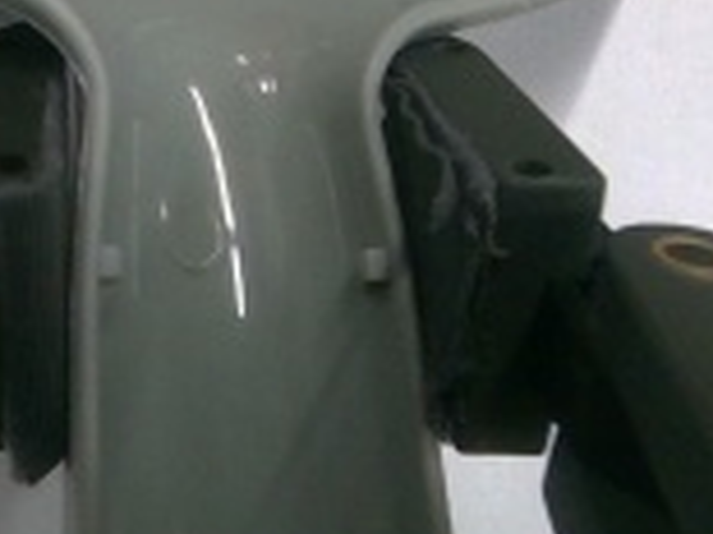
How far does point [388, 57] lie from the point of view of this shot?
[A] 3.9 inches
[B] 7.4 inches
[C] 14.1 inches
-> [A] 3.9 inches
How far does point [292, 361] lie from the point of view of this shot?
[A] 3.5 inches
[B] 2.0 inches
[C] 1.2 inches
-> [A] 3.5 inches
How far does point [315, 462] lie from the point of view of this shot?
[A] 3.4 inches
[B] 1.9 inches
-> [A] 3.4 inches
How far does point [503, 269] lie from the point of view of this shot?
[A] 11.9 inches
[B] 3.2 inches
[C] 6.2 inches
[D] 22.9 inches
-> [B] 3.2 inches
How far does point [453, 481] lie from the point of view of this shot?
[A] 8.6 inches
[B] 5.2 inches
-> [B] 5.2 inches
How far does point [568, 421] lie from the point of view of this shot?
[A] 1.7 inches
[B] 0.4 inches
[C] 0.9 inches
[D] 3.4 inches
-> [D] 3.4 inches
